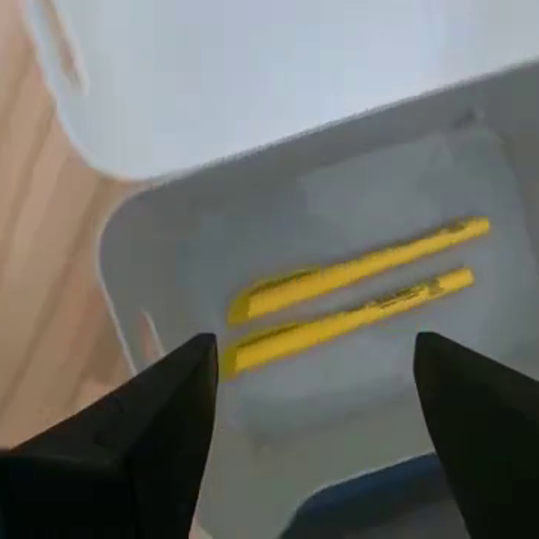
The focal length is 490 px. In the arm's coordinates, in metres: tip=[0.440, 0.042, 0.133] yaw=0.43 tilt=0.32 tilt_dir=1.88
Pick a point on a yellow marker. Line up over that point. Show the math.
Yellow marker: at (274, 294)
Going straight down, the gripper lands at: (288, 305)
Error right in the image ≈ -0.006 m
Error up in the image ≈ 0.005 m
Image right, in the arm's axes = (cos(yaw), sin(yaw)) = (cos(0.43), sin(0.43)) = (0.909, 0.417)
Image up, in the arm's axes = (-sin(yaw), cos(yaw)) = (-0.417, 0.909)
Move = error right × image right + error up × image up = -0.006 × (0.909, 0.417) + 0.005 × (-0.417, 0.909) = (-0.008, 0.002) m
New position = tip + move = (0.440, 0.042) + (-0.008, 0.002) = (0.432, 0.044) m
Length of the move = √((-0.008)² + 0.002²) = 0.008 m
Lined up already (within 0.02 m)? 0.008 < 0.02, so yes
